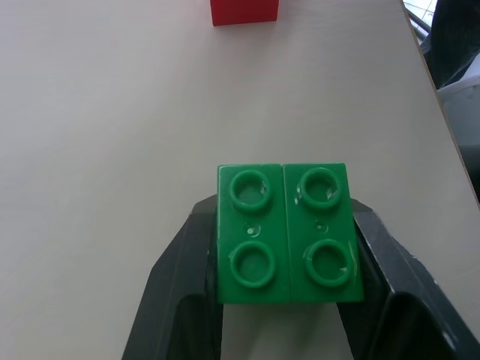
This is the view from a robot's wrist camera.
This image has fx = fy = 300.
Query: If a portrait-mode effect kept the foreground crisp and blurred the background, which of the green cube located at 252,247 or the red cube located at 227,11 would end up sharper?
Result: the green cube
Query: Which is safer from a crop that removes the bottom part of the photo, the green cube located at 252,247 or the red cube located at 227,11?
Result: the red cube
